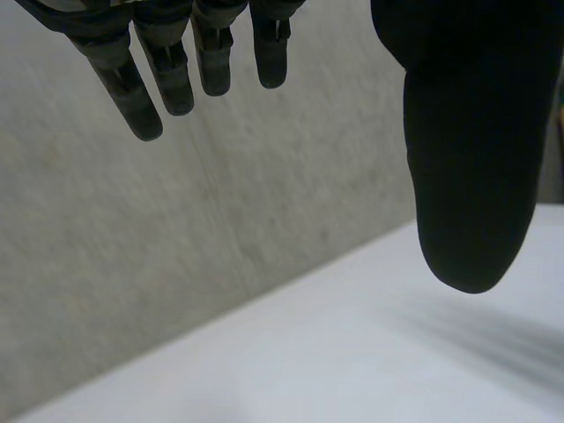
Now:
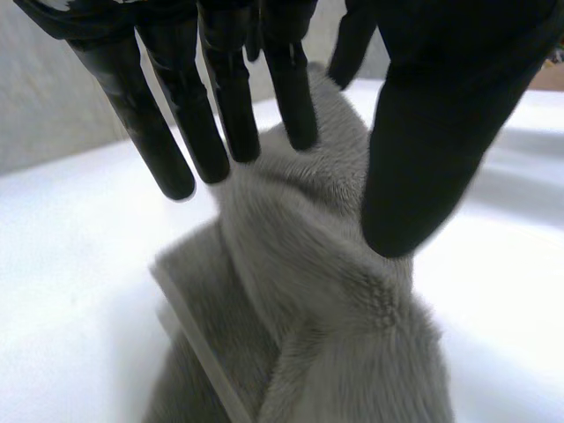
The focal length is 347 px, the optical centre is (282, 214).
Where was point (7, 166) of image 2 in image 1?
[159, 339]
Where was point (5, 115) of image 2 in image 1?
[161, 292]
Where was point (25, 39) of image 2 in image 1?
[181, 226]
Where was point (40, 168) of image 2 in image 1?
[187, 339]
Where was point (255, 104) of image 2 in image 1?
[371, 243]
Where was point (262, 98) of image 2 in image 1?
[376, 235]
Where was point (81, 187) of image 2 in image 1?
[239, 373]
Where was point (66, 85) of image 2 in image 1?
[209, 258]
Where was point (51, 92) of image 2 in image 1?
[197, 266]
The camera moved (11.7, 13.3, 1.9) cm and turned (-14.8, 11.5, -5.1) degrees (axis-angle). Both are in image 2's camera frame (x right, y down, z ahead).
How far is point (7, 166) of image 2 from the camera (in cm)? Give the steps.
In image 1: (159, 339)
Lens distortion: small
With the camera's turn undone = (159, 339) rotated by (14.8, -11.5, 5.1) degrees = (75, 237)
Disparity in y = 237 - 166 = 71 px
Pixels from centre = 237 - 214 = 23 px
Depth = (focal length × move down - pixels from centre × move ahead) / disparity = (347 × 13.3 - 23 × 1.9) / 71 = (4615.1 - 43.7) / 71 = 4571.4 / 71 = 64.4 cm
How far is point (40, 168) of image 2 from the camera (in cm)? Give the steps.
In image 1: (187, 339)
Lens distortion: small
With the camera's turn undone = (187, 339) rotated by (14.8, -11.5, 5.1) degrees = (107, 238)
Disparity in y = 238 - 168 = 70 px
Pixels from centre = 238 - 214 = 24 px
Depth = (focal length × move down - pixels from centre × move ahead) / disparity = (347 × 13.3 - 24 × 1.9) / 70 = (4615.1 - 45.6) / 70 = 4569.5 / 70 = 65.3 cm
